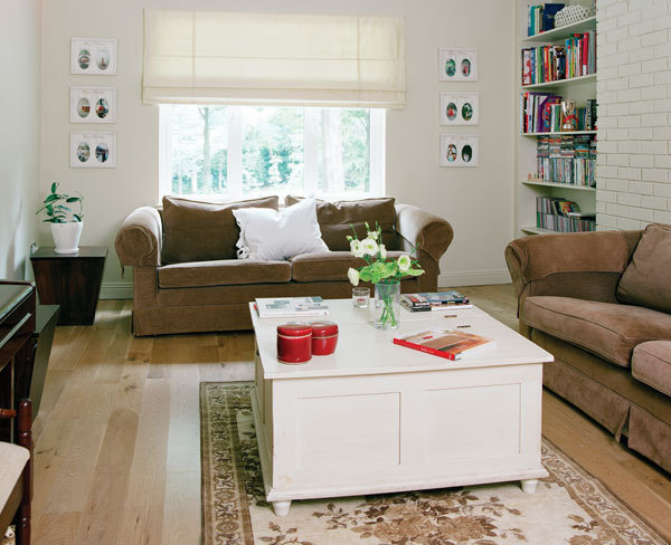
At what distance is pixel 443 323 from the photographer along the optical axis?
3070 millimetres

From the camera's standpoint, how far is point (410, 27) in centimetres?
605

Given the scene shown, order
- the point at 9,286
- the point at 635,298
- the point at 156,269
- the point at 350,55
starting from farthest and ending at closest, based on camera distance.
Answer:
the point at 350,55
the point at 156,269
the point at 635,298
the point at 9,286

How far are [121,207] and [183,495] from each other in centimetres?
363

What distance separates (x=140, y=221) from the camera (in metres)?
4.71

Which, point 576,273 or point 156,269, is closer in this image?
point 576,273

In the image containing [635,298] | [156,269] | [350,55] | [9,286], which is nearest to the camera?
[9,286]

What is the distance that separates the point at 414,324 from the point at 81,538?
1.44m

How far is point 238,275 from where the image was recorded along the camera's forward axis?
4699 mm

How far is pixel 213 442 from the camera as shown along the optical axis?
3.03 meters

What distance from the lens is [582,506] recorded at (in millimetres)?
2461

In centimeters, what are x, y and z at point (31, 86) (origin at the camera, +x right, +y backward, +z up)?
(-209, -533, 128)

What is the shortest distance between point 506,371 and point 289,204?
338 centimetres

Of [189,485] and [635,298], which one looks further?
[635,298]

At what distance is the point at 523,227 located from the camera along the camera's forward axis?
6.32 m

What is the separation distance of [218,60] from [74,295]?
2050 millimetres

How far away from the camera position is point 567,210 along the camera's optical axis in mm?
5930

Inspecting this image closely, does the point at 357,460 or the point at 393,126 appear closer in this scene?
the point at 357,460

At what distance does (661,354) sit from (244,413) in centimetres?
170

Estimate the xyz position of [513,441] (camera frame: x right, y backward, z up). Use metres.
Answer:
(0.59, -2.57, -0.56)

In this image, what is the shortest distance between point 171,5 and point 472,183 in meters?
2.72

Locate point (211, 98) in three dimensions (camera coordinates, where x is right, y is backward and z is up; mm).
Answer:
(-923, -5770, 1299)

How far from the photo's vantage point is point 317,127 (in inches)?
241
